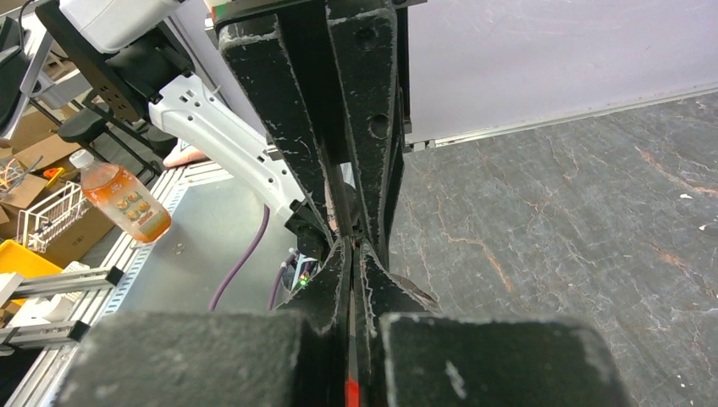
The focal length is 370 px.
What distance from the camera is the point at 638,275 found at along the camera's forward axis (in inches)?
15.35

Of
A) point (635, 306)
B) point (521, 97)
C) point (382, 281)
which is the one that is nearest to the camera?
point (382, 281)

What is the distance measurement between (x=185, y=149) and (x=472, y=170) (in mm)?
706

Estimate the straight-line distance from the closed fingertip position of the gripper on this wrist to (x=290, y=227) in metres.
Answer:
0.291

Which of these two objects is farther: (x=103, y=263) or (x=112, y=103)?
(x=103, y=263)

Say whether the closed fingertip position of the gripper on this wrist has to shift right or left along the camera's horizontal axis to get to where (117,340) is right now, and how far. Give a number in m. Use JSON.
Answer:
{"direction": "left", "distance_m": 0.020}

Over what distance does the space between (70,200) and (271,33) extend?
9.203 feet

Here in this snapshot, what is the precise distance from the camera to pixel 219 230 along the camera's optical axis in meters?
0.682

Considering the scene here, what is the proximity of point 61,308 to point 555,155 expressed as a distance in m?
0.880

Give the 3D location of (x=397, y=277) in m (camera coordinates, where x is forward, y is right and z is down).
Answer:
(0.488, 0.054, 0.097)

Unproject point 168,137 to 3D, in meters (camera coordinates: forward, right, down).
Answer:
(1.516, -0.784, -0.278)

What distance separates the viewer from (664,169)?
0.465 meters

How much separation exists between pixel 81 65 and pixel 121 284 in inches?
17.78

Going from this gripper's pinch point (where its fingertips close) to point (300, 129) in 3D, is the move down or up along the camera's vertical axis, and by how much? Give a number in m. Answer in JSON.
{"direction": "up", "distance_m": 0.045}

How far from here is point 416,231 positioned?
0.531m

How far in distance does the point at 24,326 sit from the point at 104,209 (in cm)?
25.6

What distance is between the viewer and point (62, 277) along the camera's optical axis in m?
0.705

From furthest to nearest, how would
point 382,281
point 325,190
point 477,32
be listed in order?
point 477,32
point 325,190
point 382,281

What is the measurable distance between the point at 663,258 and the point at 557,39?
361 millimetres

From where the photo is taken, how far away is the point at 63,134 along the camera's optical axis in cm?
210.9

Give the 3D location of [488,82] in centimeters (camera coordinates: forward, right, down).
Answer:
(63.2, 22.8, -21.1)

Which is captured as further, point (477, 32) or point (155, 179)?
point (155, 179)

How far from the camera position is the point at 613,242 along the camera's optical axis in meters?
0.423

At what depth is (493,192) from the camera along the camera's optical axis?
0.532 meters

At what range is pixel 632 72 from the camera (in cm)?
59.3

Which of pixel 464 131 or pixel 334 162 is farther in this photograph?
pixel 464 131

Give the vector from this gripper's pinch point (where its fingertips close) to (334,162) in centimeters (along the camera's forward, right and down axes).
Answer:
(0.6, -0.8, -3.5)
